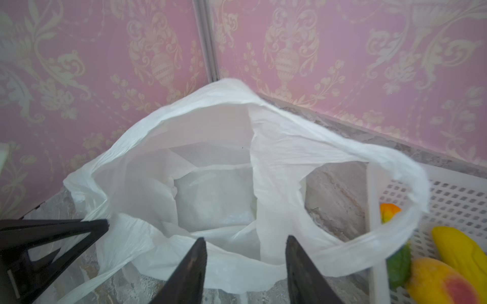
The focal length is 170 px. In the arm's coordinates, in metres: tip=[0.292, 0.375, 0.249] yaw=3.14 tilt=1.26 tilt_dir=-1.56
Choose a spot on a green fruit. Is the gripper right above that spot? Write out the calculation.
Green fruit: at (398, 262)
Spot straight below the gripper: (253, 301)
Gap right in the picture ≈ 0.213 m
Gap up in the picture ≈ 0.033 m
Picture right, in the arm's axes = (cos(yaw), sin(yaw)) = (cos(3.14), sin(3.14)) = (-1.000, 0.002)
Picture up, in the arm's axes = (-sin(yaw), cos(yaw)) = (-0.002, -1.000)
Move = gap right × picture right + gap up × picture up = 0.213 × (-1.000, 0.002) + 0.033 × (-0.002, -1.000) = (-0.213, -0.033) m
New position = tip + move = (0.292, 0.375) + (-0.213, -0.033) = (0.079, 0.342) m
Distance to move = √((-0.213)² + (-0.033)²) = 0.216 m
Lined up (within 0.02 m)? 0.216 ≥ 0.02, so no
